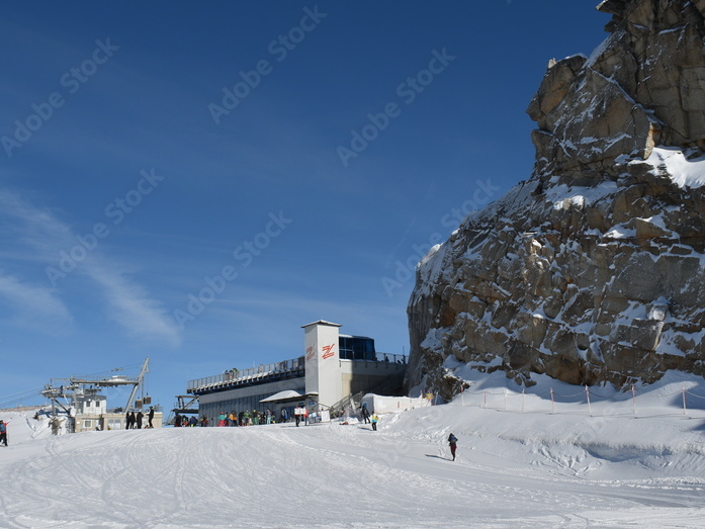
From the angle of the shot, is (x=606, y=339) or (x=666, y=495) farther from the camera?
(x=606, y=339)

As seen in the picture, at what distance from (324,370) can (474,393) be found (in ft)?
51.3

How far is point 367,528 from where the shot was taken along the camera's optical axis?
1378cm

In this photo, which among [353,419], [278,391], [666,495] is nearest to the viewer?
[666,495]

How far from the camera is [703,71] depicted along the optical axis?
39.0 m

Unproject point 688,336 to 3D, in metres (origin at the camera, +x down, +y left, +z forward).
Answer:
(3.60, -16.76, 34.59)

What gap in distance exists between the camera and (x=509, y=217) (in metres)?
46.9

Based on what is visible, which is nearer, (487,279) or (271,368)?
(487,279)

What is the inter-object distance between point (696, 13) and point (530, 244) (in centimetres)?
1597

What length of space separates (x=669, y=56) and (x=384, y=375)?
33.1 meters

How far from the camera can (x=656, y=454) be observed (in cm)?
2545

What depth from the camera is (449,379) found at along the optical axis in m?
45.0

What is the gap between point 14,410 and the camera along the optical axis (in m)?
60.1

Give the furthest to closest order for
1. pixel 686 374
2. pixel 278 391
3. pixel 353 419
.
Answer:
pixel 278 391, pixel 353 419, pixel 686 374

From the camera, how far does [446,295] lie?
49.4 metres

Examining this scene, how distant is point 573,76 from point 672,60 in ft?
23.0

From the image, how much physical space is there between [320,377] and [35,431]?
21.4m

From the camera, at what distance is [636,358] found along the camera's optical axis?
36.2 meters

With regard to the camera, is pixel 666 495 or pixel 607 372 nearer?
pixel 666 495

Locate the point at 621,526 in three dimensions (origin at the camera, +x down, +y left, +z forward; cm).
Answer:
(514, -527, 1350)

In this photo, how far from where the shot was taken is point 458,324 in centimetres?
4734

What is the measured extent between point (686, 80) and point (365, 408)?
26425 mm

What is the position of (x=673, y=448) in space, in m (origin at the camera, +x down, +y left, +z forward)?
(6.74, -11.71, 25.25)
